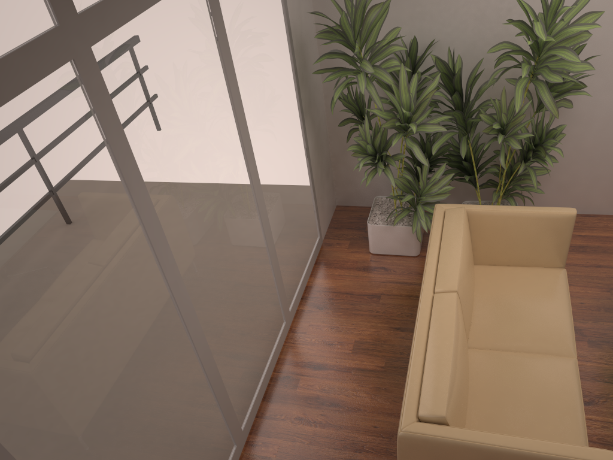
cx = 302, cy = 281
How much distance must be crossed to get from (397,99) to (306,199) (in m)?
1.09

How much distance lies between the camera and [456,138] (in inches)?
170

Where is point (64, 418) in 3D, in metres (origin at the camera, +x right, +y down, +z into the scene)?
(-0.79, 0.45, 1.75)

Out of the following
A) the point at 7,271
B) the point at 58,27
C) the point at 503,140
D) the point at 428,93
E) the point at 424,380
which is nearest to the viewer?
the point at 7,271

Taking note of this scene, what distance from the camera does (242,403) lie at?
10.5 feet

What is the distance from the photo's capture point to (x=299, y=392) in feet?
11.6

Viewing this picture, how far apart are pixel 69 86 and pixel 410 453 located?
1978mm

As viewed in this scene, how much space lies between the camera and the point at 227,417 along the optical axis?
2.98 m

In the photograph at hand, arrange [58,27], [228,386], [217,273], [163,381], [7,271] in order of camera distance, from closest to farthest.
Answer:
[7,271], [58,27], [163,381], [217,273], [228,386]

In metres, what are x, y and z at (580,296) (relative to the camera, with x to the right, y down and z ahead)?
(2.00, 0.11, 3.79)

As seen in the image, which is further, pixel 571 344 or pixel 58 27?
pixel 571 344

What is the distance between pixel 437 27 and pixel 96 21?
2.81 metres

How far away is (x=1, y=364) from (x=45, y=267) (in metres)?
0.31

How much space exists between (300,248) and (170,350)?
1893 millimetres

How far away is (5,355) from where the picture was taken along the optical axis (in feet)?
4.92

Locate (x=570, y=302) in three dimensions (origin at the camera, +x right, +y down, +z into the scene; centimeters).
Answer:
(164, 13, 324)

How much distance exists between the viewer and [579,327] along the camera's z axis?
11.8 feet

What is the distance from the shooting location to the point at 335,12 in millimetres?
3922

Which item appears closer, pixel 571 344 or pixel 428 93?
pixel 571 344

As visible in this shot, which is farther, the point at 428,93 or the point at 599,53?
the point at 599,53

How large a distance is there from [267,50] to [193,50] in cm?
92

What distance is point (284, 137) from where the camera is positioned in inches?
139

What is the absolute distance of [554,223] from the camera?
130 inches
